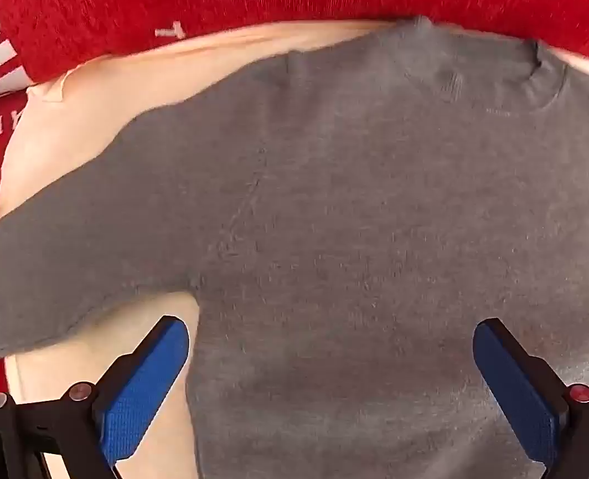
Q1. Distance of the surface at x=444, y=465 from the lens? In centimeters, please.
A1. 13.6 cm

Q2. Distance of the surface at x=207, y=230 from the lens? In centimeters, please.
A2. 19.7 cm

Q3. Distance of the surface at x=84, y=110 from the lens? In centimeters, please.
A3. 27.8 cm

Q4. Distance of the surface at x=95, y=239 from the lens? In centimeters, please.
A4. 21.6 cm

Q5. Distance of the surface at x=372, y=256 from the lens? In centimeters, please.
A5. 17.8 cm

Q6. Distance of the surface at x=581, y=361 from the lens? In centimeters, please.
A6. 13.2 cm

